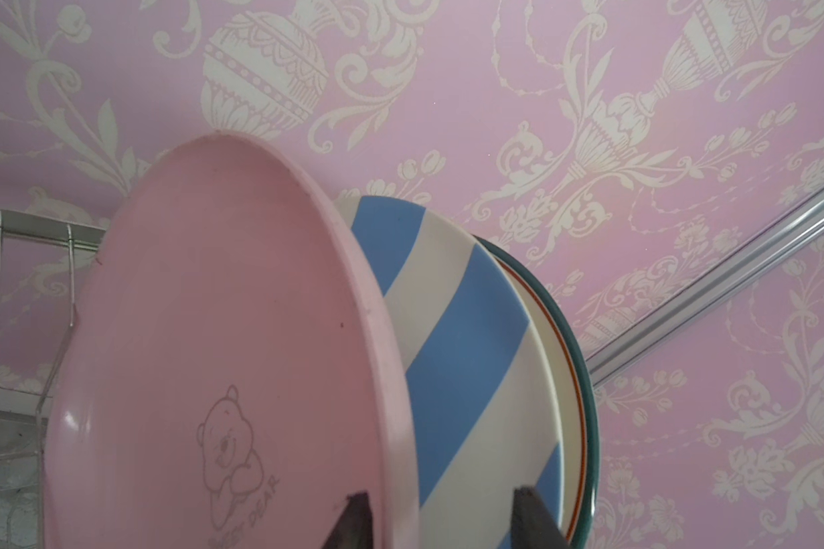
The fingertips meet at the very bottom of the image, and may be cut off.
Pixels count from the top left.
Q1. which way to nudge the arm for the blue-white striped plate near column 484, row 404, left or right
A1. right

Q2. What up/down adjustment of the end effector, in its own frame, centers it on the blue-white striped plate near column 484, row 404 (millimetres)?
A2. down by 31

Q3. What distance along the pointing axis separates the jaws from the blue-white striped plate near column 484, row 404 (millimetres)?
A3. 63

